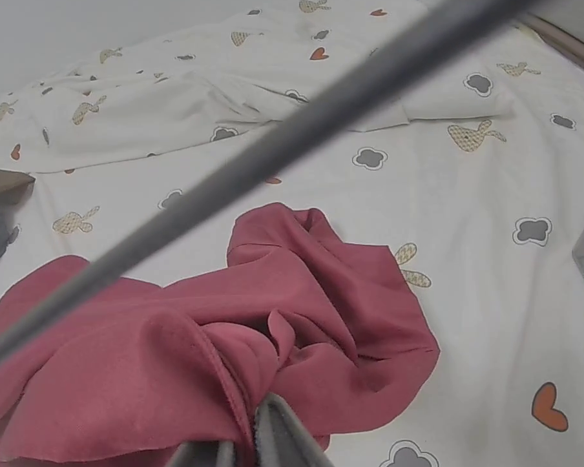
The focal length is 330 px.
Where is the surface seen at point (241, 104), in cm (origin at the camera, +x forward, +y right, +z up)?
(50.9, -7.8, 20.5)

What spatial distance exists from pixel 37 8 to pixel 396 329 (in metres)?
1.211

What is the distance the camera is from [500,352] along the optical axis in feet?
0.881

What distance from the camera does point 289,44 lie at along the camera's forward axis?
0.624 metres

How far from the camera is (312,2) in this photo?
2.611 feet

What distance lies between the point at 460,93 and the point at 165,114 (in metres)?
0.474

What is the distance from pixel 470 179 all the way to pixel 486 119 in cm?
14.4

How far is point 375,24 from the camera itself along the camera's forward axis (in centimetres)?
63.6

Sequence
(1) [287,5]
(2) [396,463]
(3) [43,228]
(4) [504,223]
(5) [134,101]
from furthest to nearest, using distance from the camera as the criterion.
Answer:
(1) [287,5], (5) [134,101], (3) [43,228], (4) [504,223], (2) [396,463]

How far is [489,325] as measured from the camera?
0.286 m

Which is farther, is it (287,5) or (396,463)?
(287,5)

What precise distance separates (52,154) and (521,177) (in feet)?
2.808

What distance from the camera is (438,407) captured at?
0.252m

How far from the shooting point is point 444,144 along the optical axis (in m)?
0.448

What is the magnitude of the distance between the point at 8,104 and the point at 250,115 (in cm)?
79.6

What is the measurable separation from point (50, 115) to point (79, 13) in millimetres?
408

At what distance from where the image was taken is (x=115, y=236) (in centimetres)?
43.6

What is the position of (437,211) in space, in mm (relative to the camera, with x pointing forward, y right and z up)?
(378, 169, 25)

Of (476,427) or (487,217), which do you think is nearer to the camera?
(476,427)

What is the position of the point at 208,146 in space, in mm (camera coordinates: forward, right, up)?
(534, -137, 144)

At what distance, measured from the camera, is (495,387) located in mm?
252

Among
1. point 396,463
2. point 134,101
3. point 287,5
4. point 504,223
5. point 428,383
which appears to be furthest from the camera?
point 287,5

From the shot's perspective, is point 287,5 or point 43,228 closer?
point 43,228
